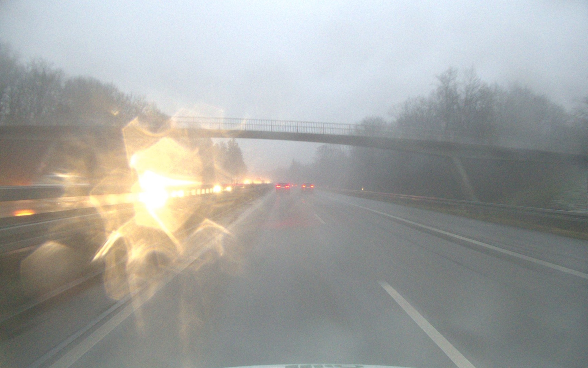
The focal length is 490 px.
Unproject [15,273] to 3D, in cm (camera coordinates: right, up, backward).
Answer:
(-408, -127, -712)

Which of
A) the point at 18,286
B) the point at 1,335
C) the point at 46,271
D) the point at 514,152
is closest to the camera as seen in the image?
the point at 1,335

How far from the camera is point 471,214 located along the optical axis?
86.1 feet

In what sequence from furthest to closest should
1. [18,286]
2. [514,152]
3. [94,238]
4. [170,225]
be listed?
[514,152], [170,225], [94,238], [18,286]

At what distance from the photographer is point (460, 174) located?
4378 cm

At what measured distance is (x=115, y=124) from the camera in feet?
137

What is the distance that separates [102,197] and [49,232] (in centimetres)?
330

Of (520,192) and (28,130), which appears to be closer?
(28,130)

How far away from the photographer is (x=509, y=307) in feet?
21.1

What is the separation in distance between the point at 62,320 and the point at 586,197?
42.4 meters

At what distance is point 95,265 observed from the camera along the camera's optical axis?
8013 millimetres

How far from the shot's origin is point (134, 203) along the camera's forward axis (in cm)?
1360

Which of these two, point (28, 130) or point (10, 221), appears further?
point (28, 130)

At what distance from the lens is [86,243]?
31.9 feet

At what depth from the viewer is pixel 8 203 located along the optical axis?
22.8ft

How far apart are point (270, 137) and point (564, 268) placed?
114ft

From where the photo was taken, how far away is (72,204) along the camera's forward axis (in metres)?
9.62

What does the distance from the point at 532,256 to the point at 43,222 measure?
10.0m

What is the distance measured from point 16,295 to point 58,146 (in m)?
41.1

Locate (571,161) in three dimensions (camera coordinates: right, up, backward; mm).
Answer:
(24220, 1672, -43884)

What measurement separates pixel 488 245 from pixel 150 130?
34.3m

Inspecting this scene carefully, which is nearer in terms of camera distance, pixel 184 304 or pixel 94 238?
pixel 184 304

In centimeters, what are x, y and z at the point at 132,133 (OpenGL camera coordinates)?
(-1435, 393, -4271)
